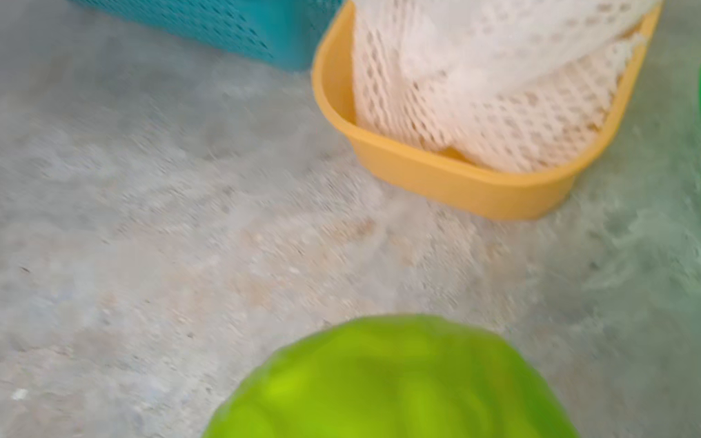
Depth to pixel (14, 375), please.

318 millimeters

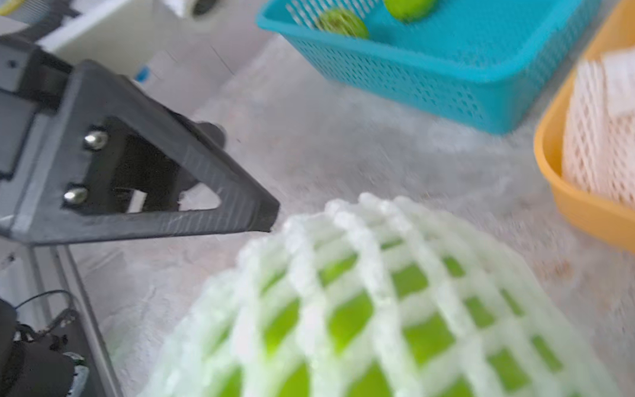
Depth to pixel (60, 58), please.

200 millimeters

